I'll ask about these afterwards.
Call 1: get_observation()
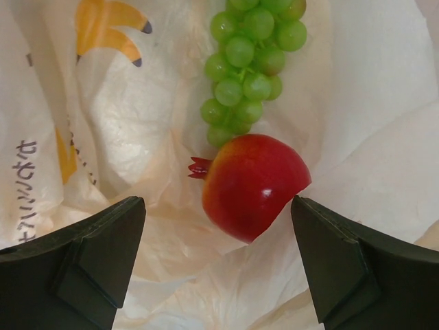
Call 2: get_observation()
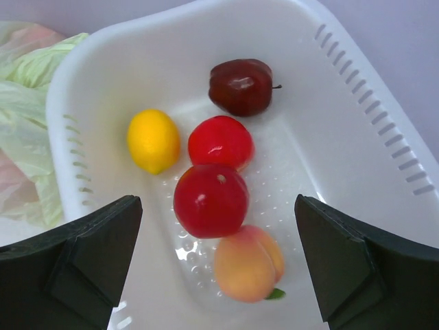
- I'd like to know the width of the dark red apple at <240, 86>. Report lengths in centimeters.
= 8.2
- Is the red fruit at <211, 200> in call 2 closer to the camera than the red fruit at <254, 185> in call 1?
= No
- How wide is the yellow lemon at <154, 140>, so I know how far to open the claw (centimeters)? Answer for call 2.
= 6.5
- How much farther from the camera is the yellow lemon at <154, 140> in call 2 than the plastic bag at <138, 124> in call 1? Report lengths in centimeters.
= 11.9
